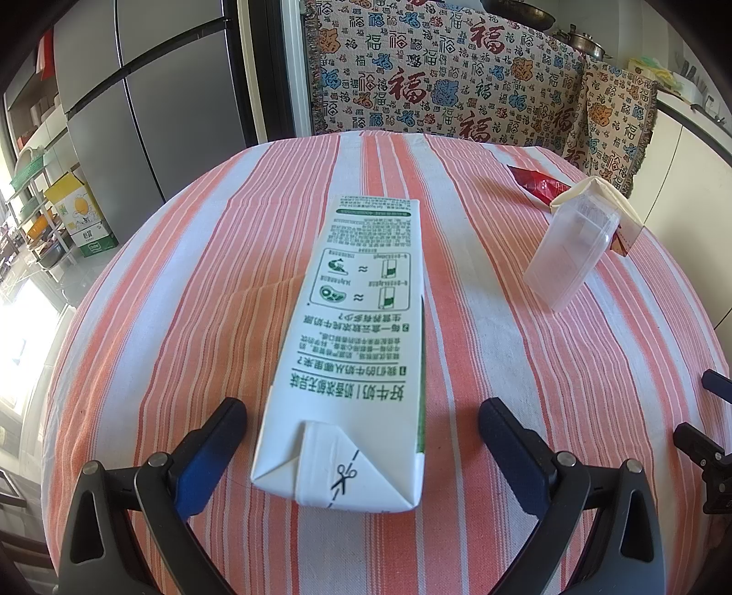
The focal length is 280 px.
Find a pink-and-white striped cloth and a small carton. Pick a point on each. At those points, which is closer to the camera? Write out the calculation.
Pink-and-white striped cloth: at (181, 325), depth ≈ 13.1 cm
Small carton: at (341, 435), depth ≈ 6.0 cm
Compare the depths: 6.0 < 13.1
Closer to the camera: small carton
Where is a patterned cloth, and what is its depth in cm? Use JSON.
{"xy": [410, 83], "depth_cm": 62.1}
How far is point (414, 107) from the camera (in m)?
0.689
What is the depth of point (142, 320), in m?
0.132
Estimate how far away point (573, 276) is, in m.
0.110
